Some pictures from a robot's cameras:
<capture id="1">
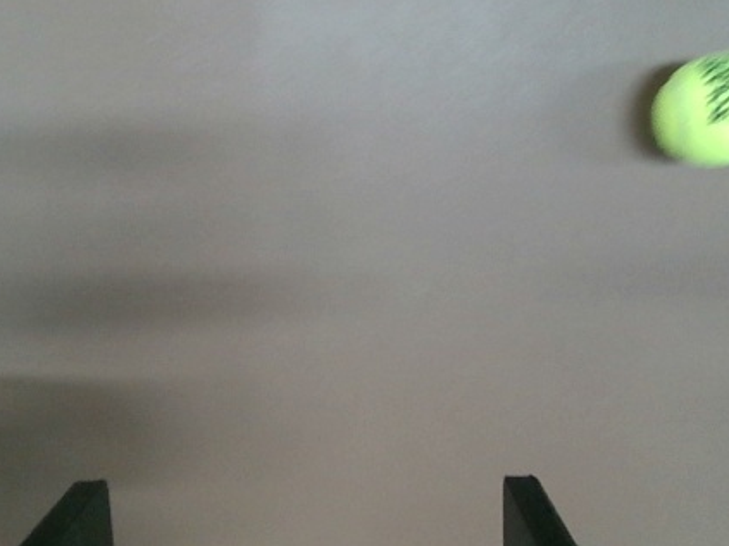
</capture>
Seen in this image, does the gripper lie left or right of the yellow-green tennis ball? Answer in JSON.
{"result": "left"}

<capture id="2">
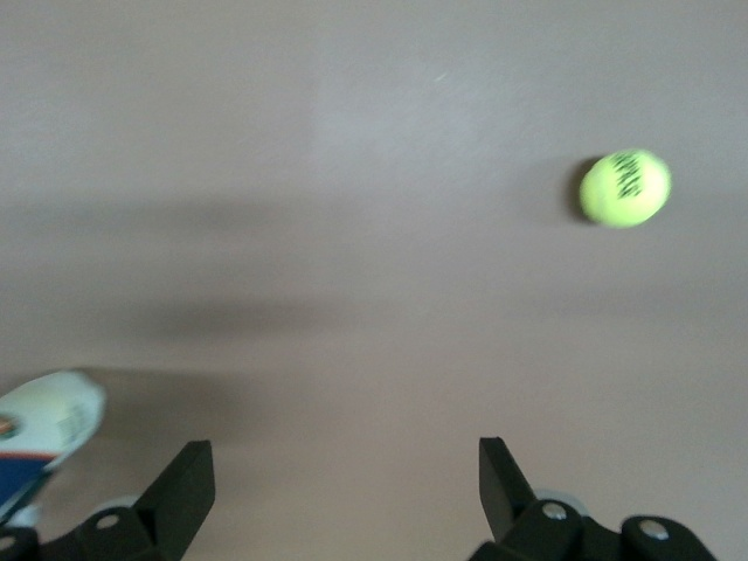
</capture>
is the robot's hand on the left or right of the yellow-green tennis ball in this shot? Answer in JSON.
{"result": "left"}

